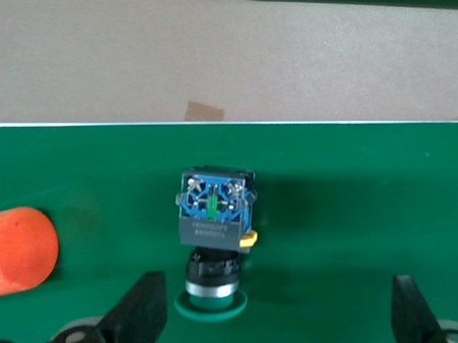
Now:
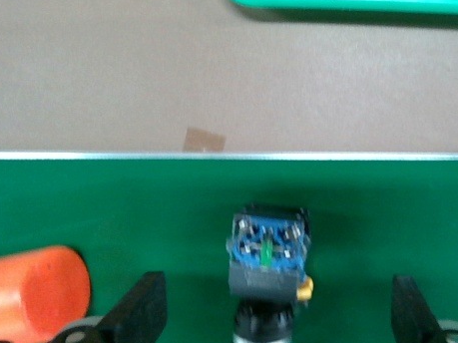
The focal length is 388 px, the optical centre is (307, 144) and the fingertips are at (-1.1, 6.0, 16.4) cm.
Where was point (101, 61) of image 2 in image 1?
[103, 38]
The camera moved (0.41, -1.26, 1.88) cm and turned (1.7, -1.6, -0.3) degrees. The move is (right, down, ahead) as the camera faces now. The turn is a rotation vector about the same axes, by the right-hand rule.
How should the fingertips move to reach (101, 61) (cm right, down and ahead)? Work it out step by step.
Match in image 1: (103, 38)
Lens distortion: small
Corrected for the turn = (103, 38) rotated by (-1.7, 1.6, 0.3) degrees = (119, 51)
Disparity in x = 119 − 101 = 18 px
Pixels from centre = 119 − 307 = -188 px
Depth = (focal length × move right − pixels from centre × move ahead) ÷ disparity = (388 × 0.41 − (-188) × 1.88) ÷ 18 = (159.08 − (-353.44)) ÷ 18 = 512.52 ÷ 18 = 28.5 cm
Right of the camera ≈ -15.4 cm
Down from the camera ≈ -6.2 cm
From the fingertips = (right, down, depth) − fingertips = (-15.4, -6.2, 28.5) − (-1.1, 6.0, 16.4) = (-14.3, -12.2, 12.1) cm
Would closing now pinch that exact spot? no
